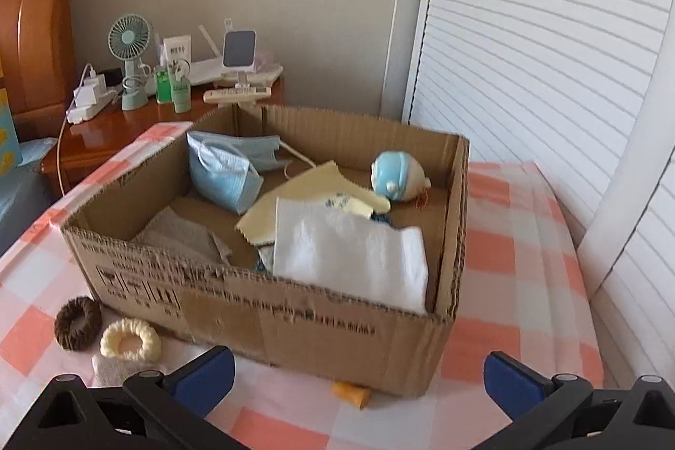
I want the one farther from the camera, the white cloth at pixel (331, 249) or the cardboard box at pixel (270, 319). The white cloth.
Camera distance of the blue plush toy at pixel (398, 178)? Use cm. 33.6 cm.
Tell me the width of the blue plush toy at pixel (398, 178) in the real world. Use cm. 4.9 cm.
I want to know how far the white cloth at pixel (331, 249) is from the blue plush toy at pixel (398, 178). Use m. 0.111 m.
